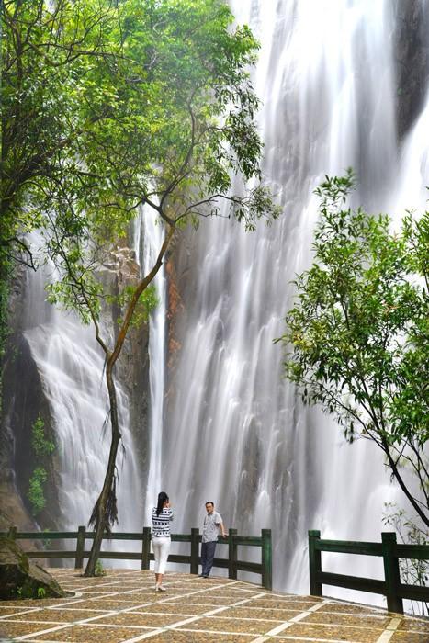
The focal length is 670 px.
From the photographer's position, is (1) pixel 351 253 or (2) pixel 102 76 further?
(2) pixel 102 76

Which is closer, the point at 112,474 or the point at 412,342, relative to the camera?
the point at 412,342

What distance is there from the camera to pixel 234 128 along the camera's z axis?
14391 mm

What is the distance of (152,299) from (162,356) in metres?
11.0

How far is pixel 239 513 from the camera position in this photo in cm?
2288

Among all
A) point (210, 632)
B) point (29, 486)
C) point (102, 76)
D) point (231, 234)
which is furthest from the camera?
point (231, 234)

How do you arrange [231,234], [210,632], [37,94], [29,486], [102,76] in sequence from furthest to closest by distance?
1. [231,234]
2. [29,486]
3. [102,76]
4. [37,94]
5. [210,632]

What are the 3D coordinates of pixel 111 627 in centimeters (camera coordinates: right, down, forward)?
(-118, 351, 763)

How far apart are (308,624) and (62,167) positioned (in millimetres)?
7457

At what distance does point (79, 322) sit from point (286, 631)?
20.6m

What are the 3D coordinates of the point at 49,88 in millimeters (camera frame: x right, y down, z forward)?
(-2225, -3133, 8961)

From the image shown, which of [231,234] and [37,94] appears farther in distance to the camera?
[231,234]

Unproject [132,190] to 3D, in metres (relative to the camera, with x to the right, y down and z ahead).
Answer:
(-1.87, -3.00, 15.24)

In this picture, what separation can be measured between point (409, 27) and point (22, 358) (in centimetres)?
2023

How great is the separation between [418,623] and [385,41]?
25899mm

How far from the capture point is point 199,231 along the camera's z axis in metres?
31.6

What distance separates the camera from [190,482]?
24984 millimetres

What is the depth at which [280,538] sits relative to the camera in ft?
69.4

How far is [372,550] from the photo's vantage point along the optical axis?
30.2ft

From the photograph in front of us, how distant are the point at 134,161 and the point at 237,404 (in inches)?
518

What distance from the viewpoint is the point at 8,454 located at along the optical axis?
21.8 m

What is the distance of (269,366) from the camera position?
25.4 metres

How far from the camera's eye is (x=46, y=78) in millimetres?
8961
